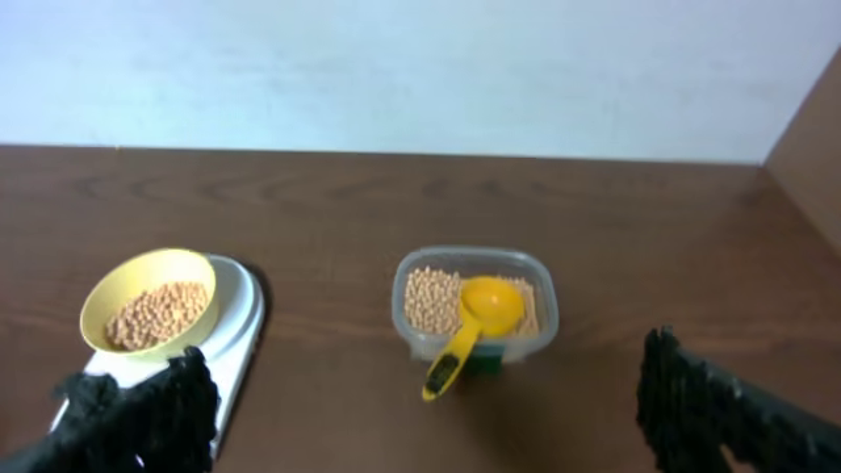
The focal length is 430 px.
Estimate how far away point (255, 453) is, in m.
0.387
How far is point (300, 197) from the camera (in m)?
0.631
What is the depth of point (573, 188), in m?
0.654
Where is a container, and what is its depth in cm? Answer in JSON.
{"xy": [471, 260], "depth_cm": 46.5}
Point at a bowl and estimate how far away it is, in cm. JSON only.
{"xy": [171, 264], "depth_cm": 44.7}
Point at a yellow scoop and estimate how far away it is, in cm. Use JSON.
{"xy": [492, 308], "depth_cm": 42.1}
